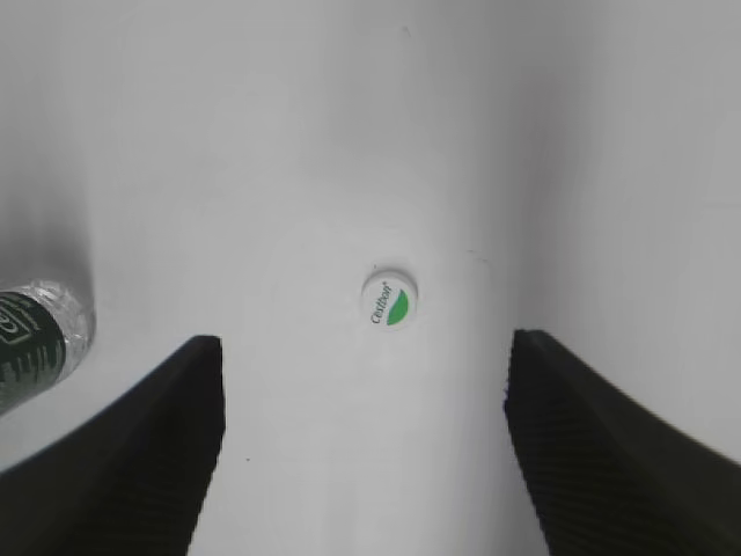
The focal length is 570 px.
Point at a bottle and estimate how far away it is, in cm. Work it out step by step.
Position in the image: (48, 324)
Edges: (48, 280), (48, 388)
Size in pixels = 388 - 280 = 108 px
Real size ≈ 6.1 cm
Distance = focal length × real size / size in pixels = 570 × 6.1 / 108 = 32.2 cm
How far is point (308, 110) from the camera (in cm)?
29.9
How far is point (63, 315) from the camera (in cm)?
30.7
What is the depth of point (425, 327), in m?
0.32
